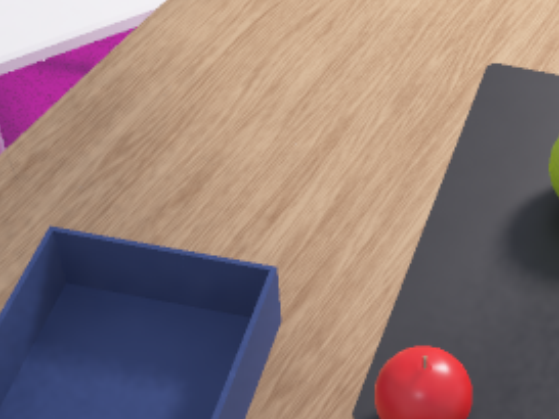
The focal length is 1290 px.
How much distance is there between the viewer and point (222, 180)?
3.343 feet

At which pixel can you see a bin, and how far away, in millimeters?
[107,397], 872 millimeters

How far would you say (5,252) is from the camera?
976 millimetres

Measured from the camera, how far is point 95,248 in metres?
0.909

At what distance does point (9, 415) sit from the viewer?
2.838 feet

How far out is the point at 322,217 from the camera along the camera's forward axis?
0.985m

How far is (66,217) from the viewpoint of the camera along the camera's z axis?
0.998 metres

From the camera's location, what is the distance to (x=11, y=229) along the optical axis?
0.992 meters
